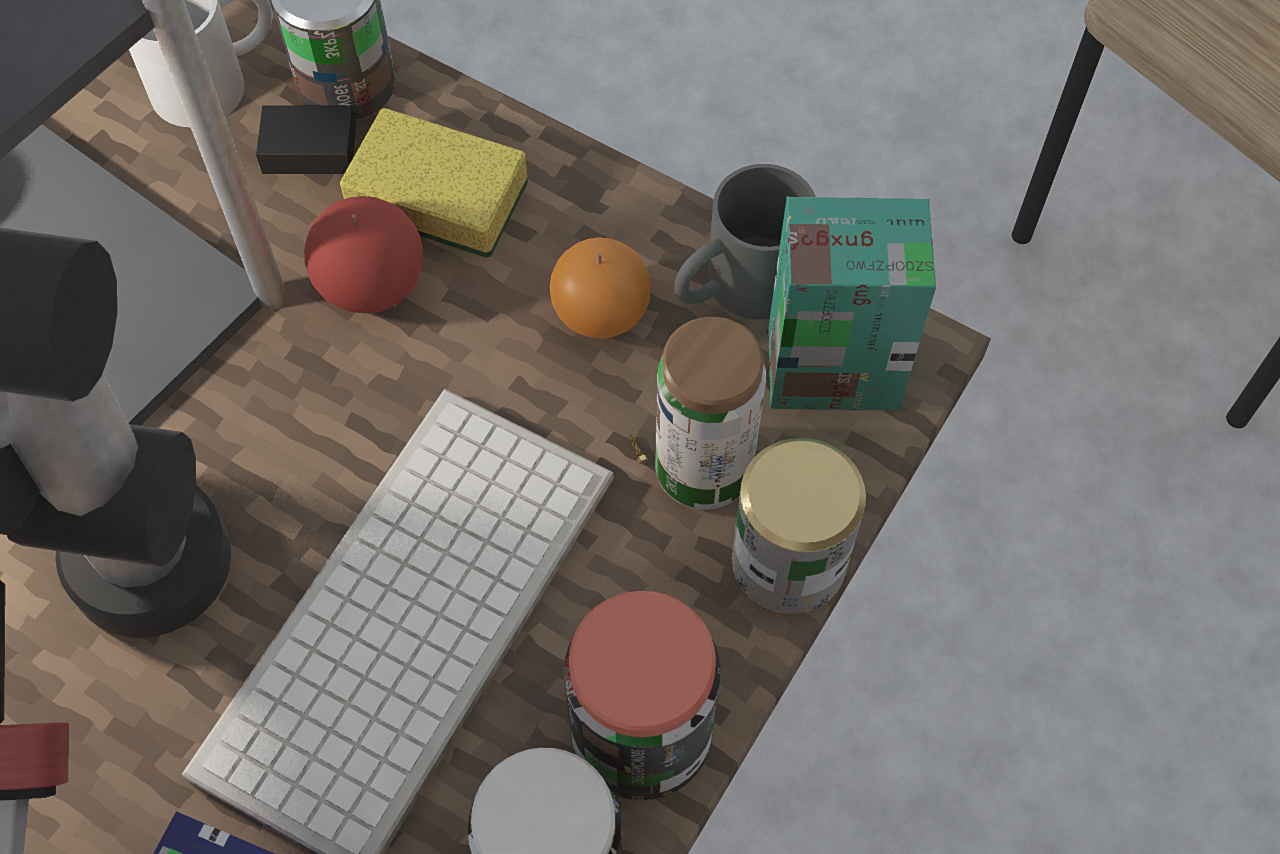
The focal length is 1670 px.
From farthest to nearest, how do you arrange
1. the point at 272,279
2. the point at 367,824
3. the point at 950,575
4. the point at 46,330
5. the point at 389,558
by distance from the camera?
1. the point at 950,575
2. the point at 272,279
3. the point at 389,558
4. the point at 367,824
5. the point at 46,330

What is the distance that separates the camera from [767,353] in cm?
115.1

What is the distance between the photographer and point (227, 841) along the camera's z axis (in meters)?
0.924

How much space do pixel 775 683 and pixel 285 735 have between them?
0.992 ft

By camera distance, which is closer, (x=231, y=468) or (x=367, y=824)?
(x=367, y=824)

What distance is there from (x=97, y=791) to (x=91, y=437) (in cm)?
25.2

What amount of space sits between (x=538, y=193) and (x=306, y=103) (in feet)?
0.615

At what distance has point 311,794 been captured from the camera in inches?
39.20

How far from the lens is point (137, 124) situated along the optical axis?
4.064 feet

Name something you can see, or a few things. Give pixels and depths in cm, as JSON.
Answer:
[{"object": "jar", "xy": [708, 411], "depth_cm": 97.3}]

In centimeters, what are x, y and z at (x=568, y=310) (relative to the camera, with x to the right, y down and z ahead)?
(-4.8, -7.8, 111.6)

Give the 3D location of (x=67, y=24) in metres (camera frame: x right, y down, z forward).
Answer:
(-0.305, -0.215, 0.889)

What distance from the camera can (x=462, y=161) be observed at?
46.47 inches

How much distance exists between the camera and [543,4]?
249.1 centimetres

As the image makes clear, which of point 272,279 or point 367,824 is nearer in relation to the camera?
point 367,824

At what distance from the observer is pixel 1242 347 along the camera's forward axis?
7.298 ft

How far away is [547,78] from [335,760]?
1.592 m

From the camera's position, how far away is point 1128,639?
6.680 feet
